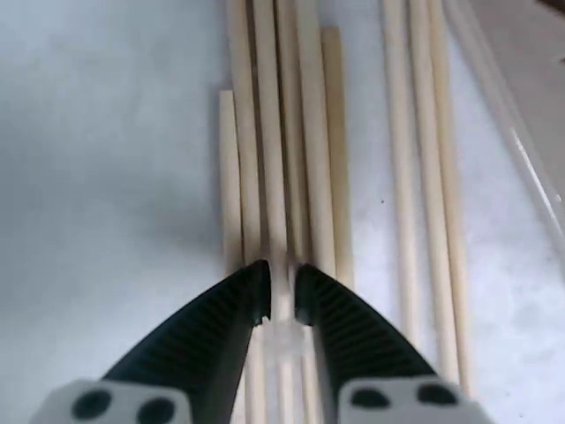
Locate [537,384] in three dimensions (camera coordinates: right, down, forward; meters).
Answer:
(0.092, 0.064, 0.148)

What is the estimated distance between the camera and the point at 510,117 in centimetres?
12.2

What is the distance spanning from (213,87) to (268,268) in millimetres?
57

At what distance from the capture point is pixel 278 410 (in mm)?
138

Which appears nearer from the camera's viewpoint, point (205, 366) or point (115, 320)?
point (205, 366)

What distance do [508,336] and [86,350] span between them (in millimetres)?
143

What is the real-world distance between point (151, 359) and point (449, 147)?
103 millimetres

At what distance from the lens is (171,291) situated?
12.5 centimetres

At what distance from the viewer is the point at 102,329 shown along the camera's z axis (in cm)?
12.5

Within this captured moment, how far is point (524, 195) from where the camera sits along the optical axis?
0.13 meters

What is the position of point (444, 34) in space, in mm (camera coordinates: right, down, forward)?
(45, -52, 117)

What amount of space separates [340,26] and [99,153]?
7.8cm

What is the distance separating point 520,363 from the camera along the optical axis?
0.15 m

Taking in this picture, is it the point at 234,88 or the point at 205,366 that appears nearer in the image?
the point at 205,366

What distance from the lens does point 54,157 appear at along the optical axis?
0.11 metres

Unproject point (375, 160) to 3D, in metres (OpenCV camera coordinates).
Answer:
(0.026, -0.016, 0.124)

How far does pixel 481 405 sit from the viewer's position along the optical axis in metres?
0.15

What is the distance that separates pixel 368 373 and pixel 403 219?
58 millimetres

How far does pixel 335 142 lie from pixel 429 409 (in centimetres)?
7.6

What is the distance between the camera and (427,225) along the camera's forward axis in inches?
5.14
